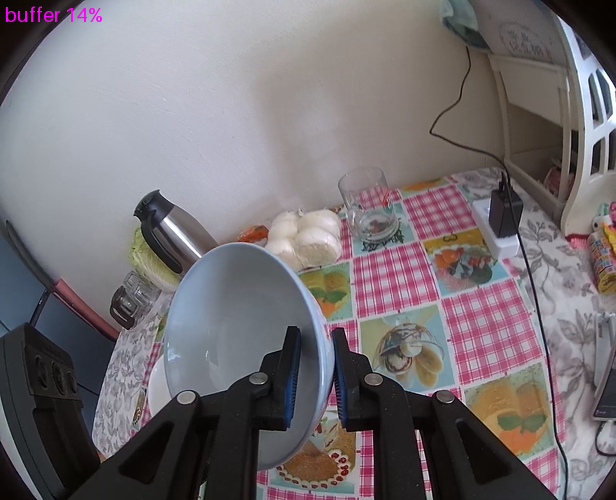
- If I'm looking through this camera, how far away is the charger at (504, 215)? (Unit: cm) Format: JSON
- {"estimate_cm": 23.8}
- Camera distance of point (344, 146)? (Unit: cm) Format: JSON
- {"estimate_cm": 47.8}
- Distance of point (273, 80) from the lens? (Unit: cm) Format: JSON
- {"estimate_cm": 36.3}
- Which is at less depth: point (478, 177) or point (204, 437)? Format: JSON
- {"estimate": "point (204, 437)"}
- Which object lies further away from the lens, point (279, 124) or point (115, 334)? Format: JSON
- {"estimate": "point (115, 334)"}
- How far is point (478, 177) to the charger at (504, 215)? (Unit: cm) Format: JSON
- {"estimate_cm": 24.3}
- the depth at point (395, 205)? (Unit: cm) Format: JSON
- {"estimate_cm": 45.9}
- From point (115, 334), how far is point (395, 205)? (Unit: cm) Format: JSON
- {"estimate_cm": 196.5}
